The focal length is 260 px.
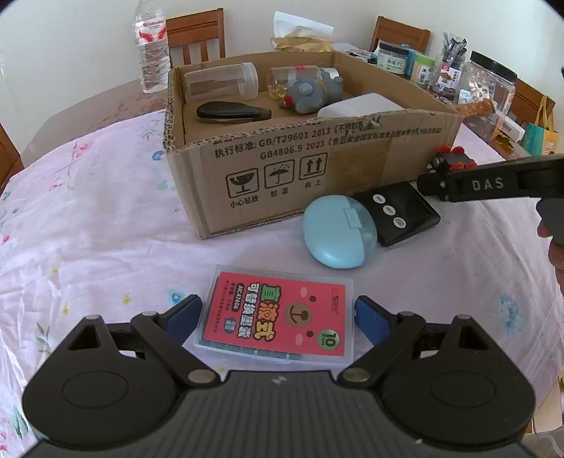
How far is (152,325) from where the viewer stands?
8.2cm

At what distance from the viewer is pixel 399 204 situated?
0.20 meters

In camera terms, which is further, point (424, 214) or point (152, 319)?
point (424, 214)

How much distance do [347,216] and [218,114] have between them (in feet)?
0.61

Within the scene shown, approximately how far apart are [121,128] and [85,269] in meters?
0.24

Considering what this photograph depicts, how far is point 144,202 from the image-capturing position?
207 mm

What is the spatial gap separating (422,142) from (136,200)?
0.829 ft

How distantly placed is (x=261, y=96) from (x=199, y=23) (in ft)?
3.13

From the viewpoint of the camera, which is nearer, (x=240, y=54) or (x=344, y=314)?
(x=344, y=314)

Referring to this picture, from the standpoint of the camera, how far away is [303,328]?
13.6 cm

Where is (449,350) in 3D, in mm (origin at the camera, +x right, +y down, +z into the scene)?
(52, 34, 62)

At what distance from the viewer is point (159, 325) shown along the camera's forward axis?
0.10m

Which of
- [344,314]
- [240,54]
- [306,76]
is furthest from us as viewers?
[240,54]

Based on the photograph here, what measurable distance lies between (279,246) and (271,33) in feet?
4.39

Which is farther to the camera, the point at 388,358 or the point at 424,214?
the point at 424,214

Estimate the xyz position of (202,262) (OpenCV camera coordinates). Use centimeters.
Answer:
(-5.2, 1.8, 17.1)

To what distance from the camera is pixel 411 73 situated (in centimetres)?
48.8

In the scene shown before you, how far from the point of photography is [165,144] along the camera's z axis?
0.13 metres

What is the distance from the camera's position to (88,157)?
0.26 metres

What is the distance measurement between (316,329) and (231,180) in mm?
98

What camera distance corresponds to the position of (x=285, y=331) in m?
0.14

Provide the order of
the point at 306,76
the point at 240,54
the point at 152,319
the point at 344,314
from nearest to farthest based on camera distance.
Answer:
the point at 152,319 → the point at 344,314 → the point at 306,76 → the point at 240,54

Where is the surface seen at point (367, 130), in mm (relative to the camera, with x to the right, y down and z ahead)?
(59, -71, 159)
